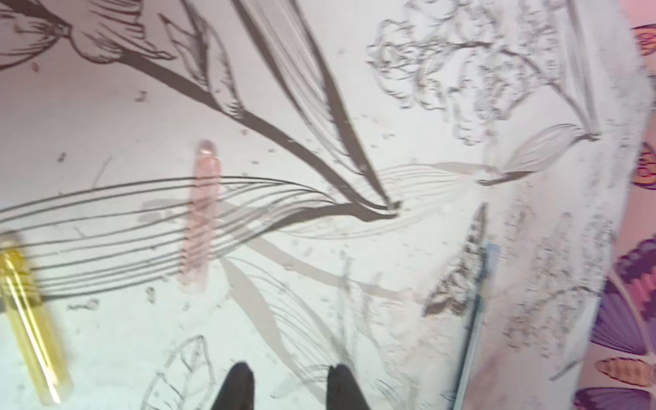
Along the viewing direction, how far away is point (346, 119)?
20.9 centimeters from the camera.
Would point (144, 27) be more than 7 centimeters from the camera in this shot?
yep
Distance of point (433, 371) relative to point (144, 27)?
Around 28.4 centimeters, point to point.
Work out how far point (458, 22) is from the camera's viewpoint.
Approximately 25.7 centimeters.
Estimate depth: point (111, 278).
Roughly 14.7 centimeters from the viewpoint.
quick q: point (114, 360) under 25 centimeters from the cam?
yep
